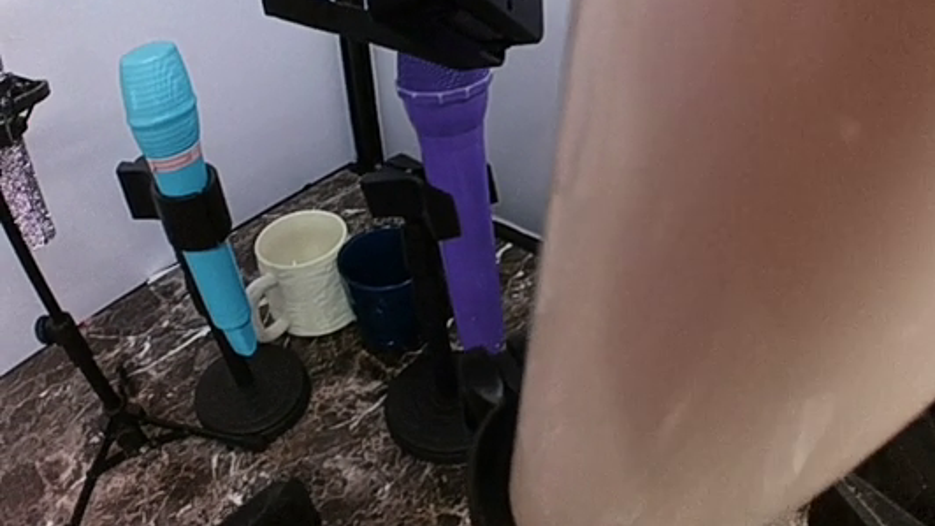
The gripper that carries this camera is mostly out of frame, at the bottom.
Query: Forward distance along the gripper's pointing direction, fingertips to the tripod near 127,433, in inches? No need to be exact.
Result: around 8 inches
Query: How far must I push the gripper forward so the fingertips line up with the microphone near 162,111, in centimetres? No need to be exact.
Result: around 22 centimetres
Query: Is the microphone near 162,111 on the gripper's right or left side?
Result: left
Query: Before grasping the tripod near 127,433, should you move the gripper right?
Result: no
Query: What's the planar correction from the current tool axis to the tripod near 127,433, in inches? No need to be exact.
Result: left by 13 inches / down by 9 inches
